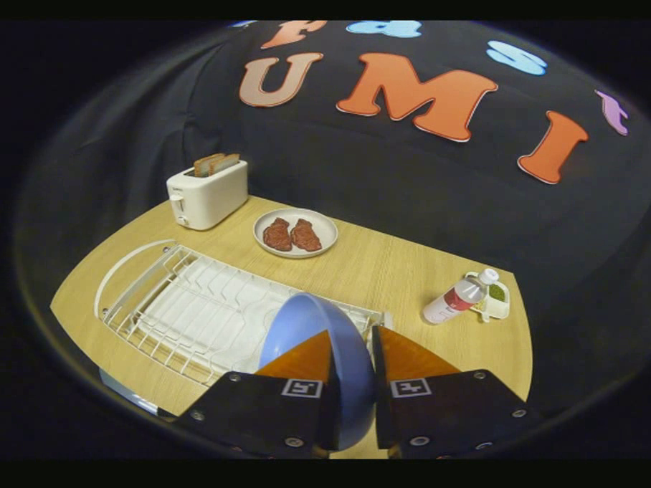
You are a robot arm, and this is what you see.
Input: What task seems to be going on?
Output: The gripper is handling a blue bowl at the dish rack.
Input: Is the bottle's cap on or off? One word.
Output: On
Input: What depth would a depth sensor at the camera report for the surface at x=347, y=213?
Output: About 26.8 in from the camera.
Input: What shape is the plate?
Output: Round and shallow
